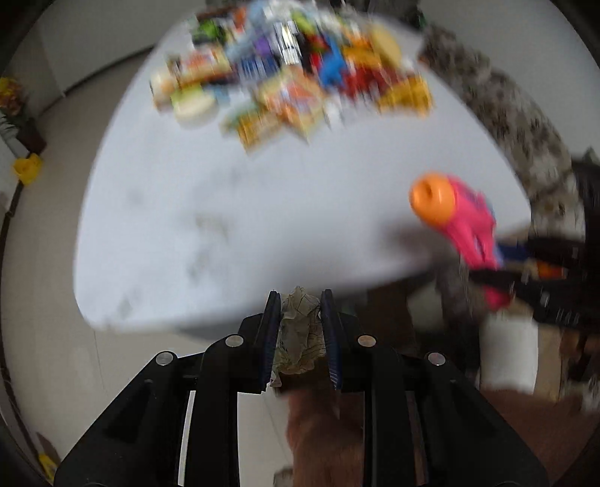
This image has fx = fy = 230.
[INFO] the white table at (x=263, y=210) depth beyond point (x=484, y=257): 3.9 inches
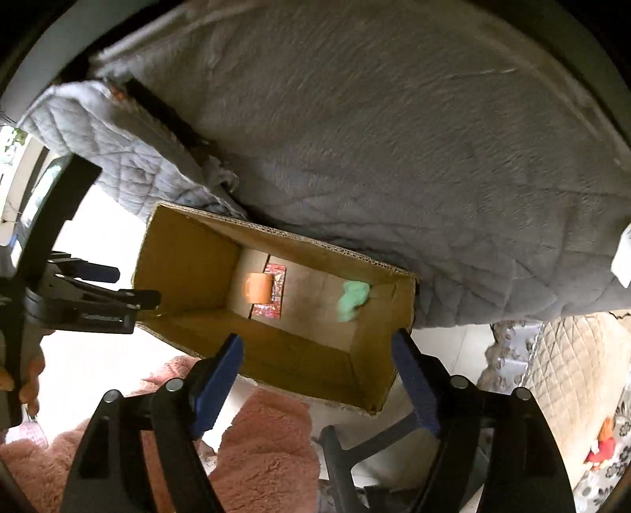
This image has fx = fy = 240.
[INFO] the pink patterned wrapper at (x=276, y=306) depth beyond the grey quilted cover at (x=394, y=138): 19.8 inches
